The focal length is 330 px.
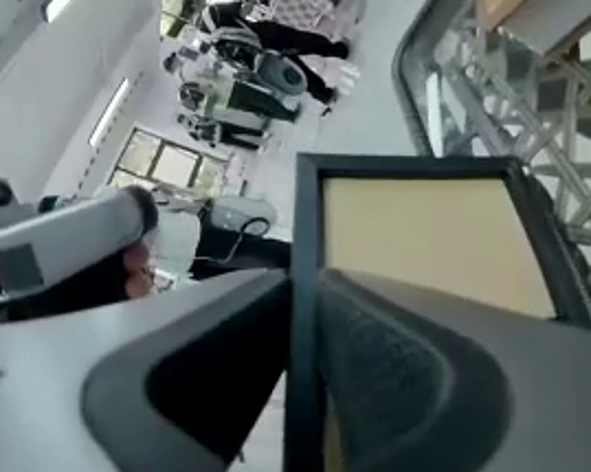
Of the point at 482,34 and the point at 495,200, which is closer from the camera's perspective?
the point at 495,200

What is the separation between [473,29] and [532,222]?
0.578 ft

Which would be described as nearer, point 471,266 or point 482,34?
point 471,266

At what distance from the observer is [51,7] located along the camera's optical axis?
1.843 meters

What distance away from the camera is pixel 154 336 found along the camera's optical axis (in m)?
0.074

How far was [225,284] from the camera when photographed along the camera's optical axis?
0.106m

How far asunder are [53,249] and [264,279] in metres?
0.094

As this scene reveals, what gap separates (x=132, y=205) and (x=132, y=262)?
0.143 feet

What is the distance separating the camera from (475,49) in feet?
0.671

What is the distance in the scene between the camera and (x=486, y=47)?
19.4 centimetres

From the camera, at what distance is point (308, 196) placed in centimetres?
13.6

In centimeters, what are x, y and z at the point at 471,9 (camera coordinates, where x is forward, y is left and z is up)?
(20.8, -15.1, 17.6)

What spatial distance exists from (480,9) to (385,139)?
5.362 ft

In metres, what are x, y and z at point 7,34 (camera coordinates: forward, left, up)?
(1.847, 2.413, 1.390)

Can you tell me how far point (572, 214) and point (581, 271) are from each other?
27mm

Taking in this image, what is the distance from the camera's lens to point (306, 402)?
11.4cm

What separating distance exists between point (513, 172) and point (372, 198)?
0.069 meters

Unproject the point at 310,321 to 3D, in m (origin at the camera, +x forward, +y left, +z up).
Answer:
(0.122, -0.005, -0.030)

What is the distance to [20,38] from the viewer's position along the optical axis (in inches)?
74.05

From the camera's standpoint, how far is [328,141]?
249.7 cm
